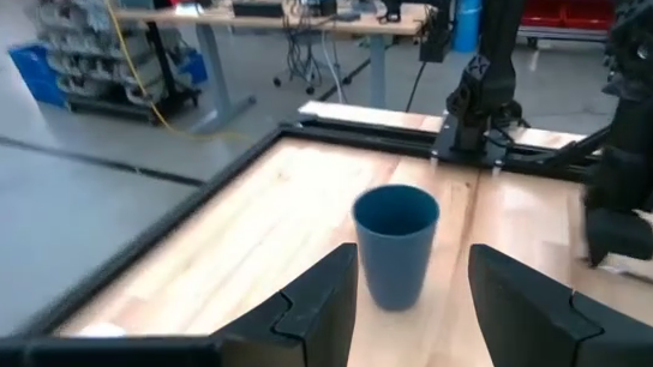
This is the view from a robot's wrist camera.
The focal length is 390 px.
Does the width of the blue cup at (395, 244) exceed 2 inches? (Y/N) Y
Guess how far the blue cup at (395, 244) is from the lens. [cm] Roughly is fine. approximately 36 centimeters
